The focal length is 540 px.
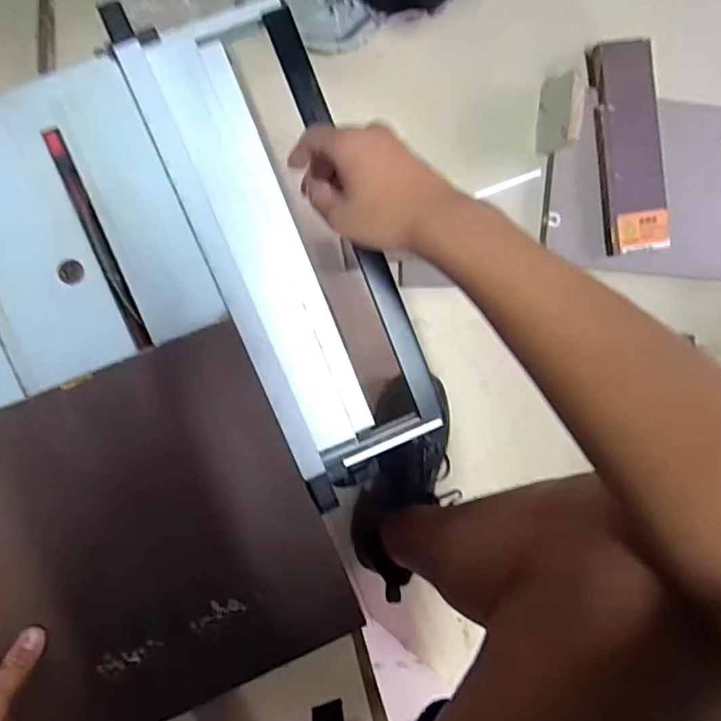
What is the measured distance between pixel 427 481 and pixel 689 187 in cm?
63.7

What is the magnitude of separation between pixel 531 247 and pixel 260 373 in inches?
9.44

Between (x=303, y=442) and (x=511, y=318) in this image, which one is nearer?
(x=511, y=318)

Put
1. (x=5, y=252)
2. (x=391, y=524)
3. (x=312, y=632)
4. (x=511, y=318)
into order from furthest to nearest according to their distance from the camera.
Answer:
(x=391, y=524), (x=312, y=632), (x=5, y=252), (x=511, y=318)

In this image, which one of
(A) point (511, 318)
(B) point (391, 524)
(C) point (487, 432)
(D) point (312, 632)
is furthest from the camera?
(C) point (487, 432)

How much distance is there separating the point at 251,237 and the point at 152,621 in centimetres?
34.1

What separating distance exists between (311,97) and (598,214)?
510mm

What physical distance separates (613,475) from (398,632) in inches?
27.72

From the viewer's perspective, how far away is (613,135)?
2.556 ft

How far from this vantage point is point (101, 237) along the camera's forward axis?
1.426ft

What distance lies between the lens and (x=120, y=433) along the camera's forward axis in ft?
1.470

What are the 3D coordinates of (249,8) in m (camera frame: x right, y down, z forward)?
(-0.096, -0.301, 0.446)

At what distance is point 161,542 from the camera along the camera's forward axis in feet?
1.529

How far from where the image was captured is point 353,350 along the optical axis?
0.768m

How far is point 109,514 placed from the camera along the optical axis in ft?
1.496

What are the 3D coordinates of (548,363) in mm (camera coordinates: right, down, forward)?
(101, 1, 300)

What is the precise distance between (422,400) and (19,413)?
337 millimetres

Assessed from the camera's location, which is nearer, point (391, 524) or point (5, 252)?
point (5, 252)

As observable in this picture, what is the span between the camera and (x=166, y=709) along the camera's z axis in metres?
0.463

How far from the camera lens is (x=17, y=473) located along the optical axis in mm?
427

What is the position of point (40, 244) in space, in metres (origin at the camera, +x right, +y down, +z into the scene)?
(-0.266, -0.096, 0.432)

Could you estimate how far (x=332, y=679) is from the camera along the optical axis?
0.812m
